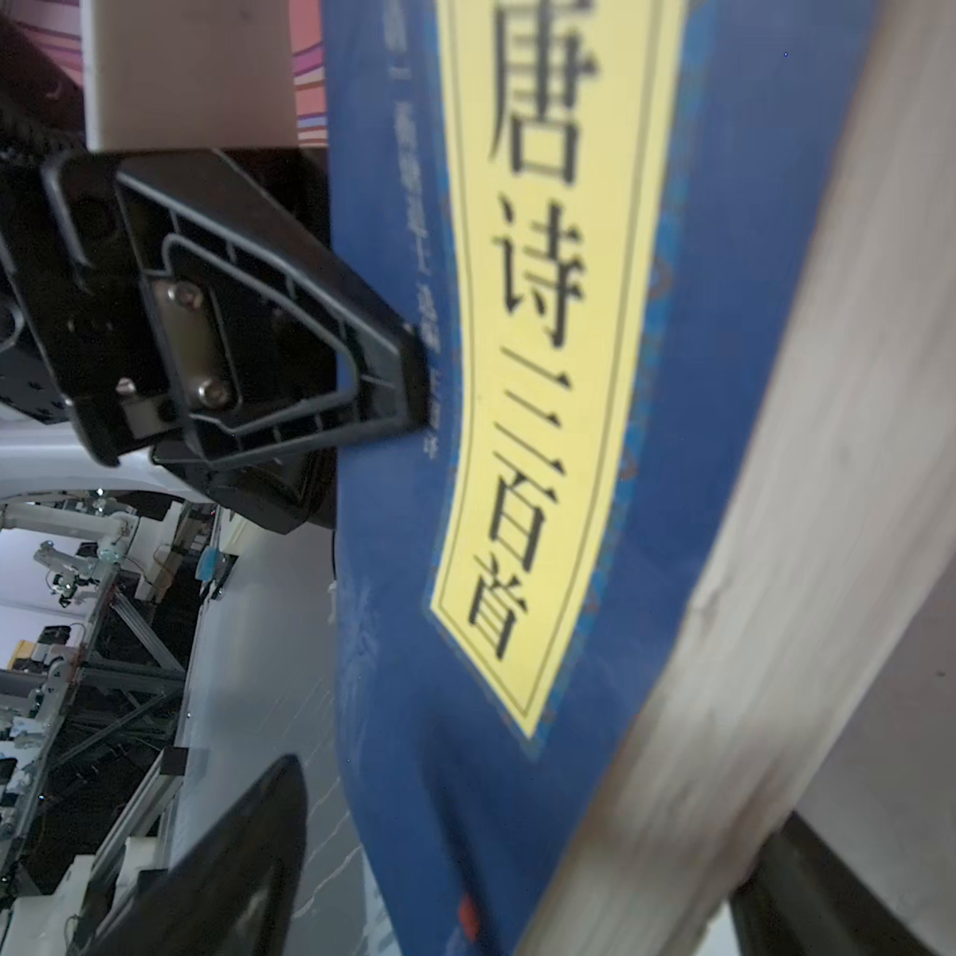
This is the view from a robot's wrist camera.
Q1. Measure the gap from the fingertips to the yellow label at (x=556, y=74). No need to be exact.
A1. 10 centimetres

